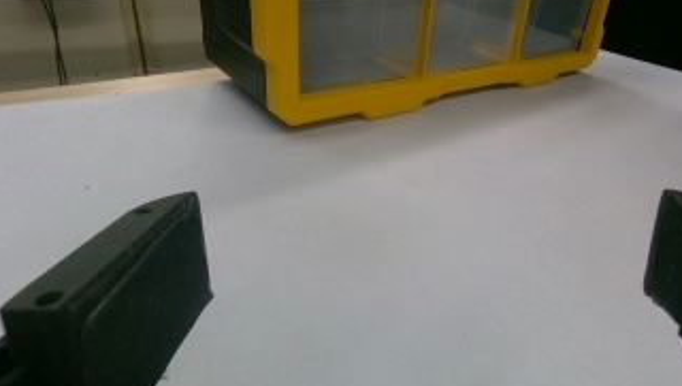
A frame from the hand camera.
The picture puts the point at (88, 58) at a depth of 127.1 cm.
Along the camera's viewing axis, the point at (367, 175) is 29.3 cm out.
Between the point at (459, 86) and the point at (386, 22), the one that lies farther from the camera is the point at (459, 86).
